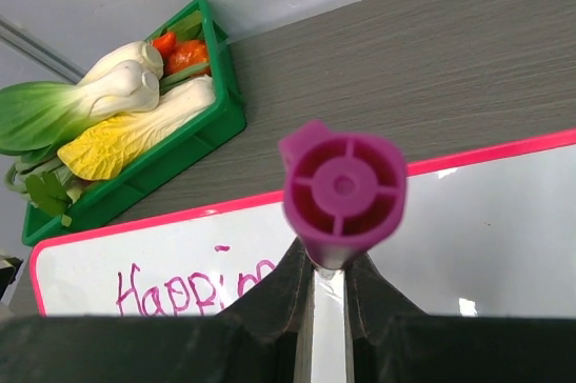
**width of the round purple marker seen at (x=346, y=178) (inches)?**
Approximately 0.6 inches

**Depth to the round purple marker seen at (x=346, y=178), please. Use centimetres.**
Approximately 5.2 centimetres

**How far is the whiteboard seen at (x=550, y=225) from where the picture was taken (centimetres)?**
Approximately 16.2 centimetres

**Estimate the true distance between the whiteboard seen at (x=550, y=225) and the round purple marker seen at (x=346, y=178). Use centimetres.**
Approximately 13.8 centimetres

